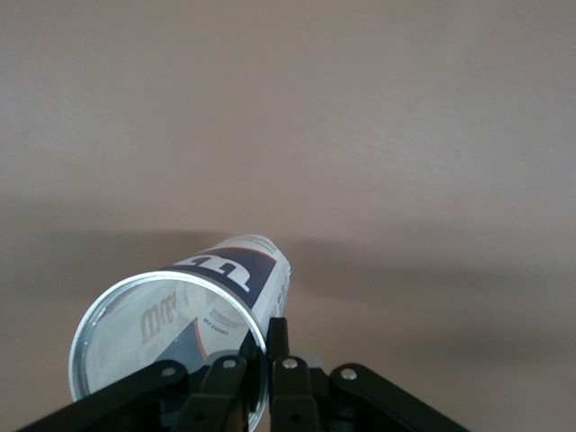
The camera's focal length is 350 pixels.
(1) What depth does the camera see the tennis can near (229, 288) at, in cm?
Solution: Roughly 15.0 centimetres from the viewpoint.
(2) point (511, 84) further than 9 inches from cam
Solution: yes
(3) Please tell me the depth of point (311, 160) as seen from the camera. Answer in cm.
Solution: Approximately 43.4 centimetres.
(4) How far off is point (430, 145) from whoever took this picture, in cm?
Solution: That's 45.3 centimetres.
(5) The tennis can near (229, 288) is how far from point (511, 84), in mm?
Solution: The distance is about 490 millimetres.
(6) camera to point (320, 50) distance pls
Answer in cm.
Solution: Somewhere near 41.9 centimetres.
